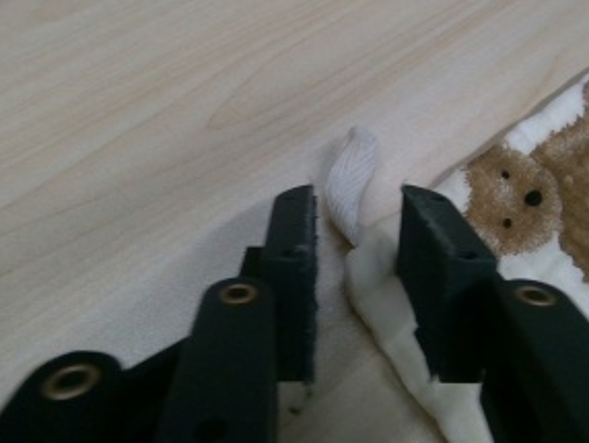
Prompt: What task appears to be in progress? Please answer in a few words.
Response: Grasping a cloth by its loop

Prompt: narrower than 0.86 inches, the small white loop tag at pixel <351, 182>?
Response: Yep

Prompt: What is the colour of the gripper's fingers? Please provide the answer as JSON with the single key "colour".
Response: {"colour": "black"}

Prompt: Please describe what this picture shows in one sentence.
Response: Two black gripper fingers are positioned around a small white loop at the corner of a white cloth with a brown bear design, which lies on a light wood-grain surface.

